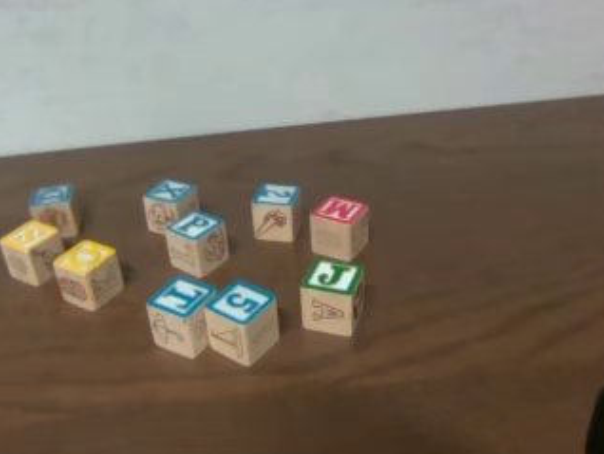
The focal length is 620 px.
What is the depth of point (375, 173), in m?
0.516
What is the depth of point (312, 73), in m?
0.592
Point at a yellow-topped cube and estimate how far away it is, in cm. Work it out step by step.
Pixel: (88, 276)
Edge pixels: (79, 244), (99, 305)
Apparent size = sqrt((99 - 79)**2 + (305 - 244)**2) = 64 px
Actual size ~ 4.1 cm
Distance = focal length * actual size / apparent size = 620 * 4.1 / 64 = 39.7 cm
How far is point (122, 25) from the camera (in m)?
0.557
